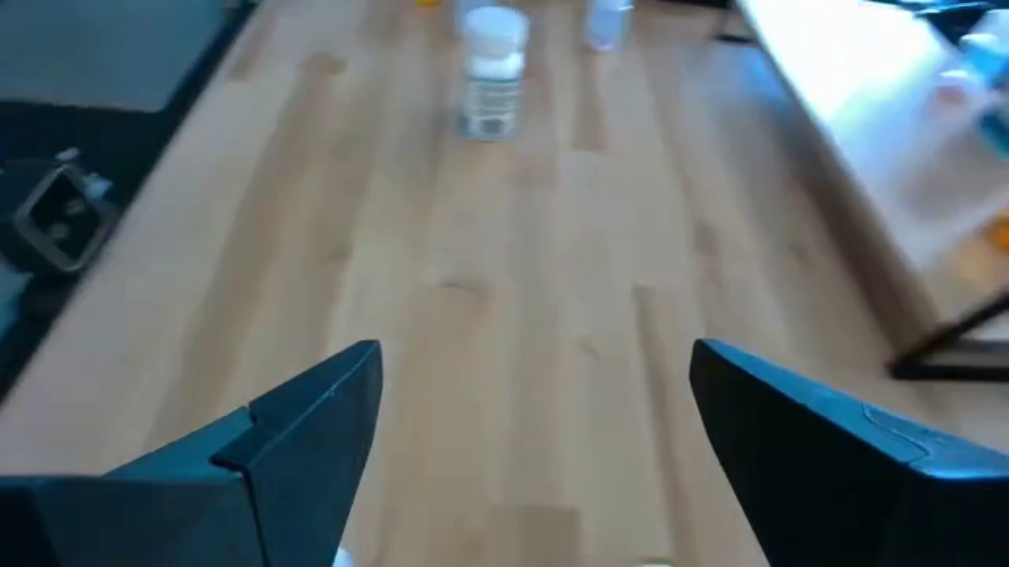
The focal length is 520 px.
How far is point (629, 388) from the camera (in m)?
0.270
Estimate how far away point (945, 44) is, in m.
0.480
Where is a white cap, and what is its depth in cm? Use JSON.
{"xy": [495, 33], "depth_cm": 33.7}
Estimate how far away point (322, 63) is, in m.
0.430
